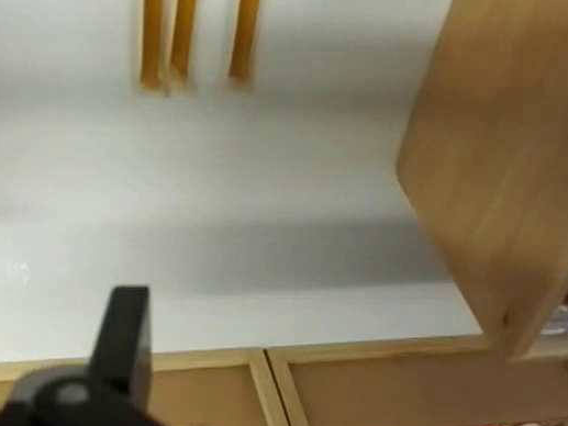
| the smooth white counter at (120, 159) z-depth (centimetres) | 27.4 |
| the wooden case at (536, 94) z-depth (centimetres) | 22.7 |
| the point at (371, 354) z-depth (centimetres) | 37.5 |
